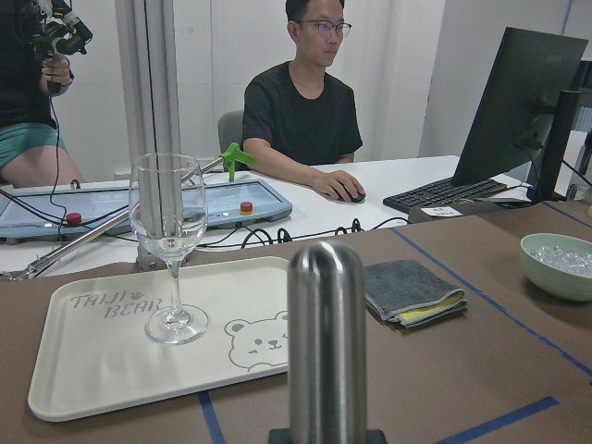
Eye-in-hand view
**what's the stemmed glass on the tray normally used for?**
it's normally used for drinking wine.

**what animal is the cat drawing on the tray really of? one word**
bear

**What's the distance to the black shirt at (305,121) from the camera position? No need to be exact.**
156 centimetres

**Which one is closer to the lens, the point at (104,297) or the point at (210,260), in this image?**
The point at (104,297)

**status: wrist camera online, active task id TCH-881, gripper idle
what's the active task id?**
the active task id is TCH-881.

**How do the keyboard at (444,194) and the dark monitor at (523,103) compare, which is closer to the camera?**
The dark monitor

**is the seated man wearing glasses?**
yes, he is

